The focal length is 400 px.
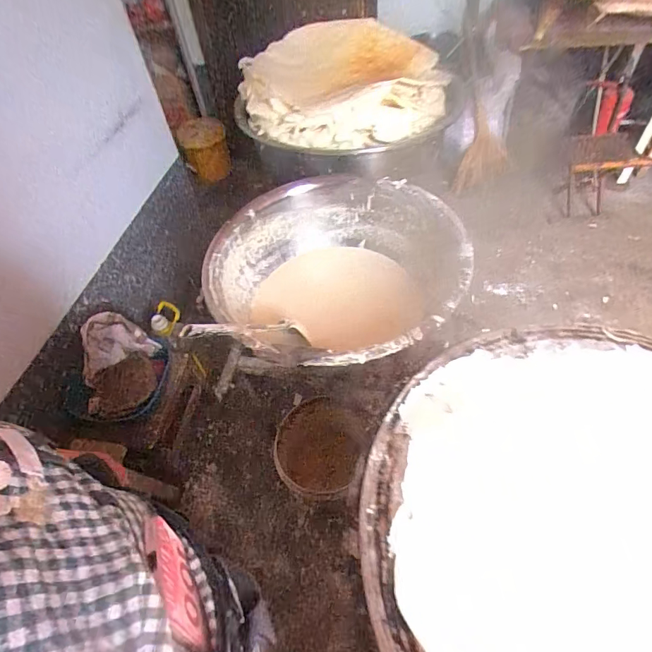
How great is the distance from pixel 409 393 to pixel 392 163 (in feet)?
2.275

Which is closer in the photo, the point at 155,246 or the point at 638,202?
the point at 155,246

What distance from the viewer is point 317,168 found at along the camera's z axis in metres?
1.103

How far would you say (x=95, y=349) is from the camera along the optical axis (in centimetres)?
108.8

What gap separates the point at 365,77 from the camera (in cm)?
123.2

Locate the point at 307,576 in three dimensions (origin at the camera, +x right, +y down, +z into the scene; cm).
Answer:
(-4.9, 66.1, 105.9)

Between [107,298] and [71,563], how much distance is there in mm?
1122

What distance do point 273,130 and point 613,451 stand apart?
39.48 inches

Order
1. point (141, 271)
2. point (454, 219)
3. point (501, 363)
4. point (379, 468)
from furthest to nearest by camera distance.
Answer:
point (141, 271)
point (454, 219)
point (501, 363)
point (379, 468)

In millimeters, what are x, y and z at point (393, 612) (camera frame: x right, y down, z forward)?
(73, 309, 433)

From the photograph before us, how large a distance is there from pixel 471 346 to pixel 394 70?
98.7 cm

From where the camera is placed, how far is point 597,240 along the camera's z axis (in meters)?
1.737

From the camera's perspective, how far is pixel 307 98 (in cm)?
107.1

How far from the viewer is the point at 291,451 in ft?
3.444

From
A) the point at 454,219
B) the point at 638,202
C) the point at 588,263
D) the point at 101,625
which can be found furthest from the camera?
the point at 638,202

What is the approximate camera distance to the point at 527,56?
5.198ft

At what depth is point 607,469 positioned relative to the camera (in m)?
0.543

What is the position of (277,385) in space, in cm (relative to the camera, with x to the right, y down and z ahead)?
(-11.8, 14.6, 98.0)

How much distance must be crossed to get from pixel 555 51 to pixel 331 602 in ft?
6.552

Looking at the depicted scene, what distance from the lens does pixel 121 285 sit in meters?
1.247

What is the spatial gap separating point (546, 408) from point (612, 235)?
63.02 inches

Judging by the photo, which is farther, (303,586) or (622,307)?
(622,307)

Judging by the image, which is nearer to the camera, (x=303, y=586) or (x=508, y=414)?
(x=508, y=414)
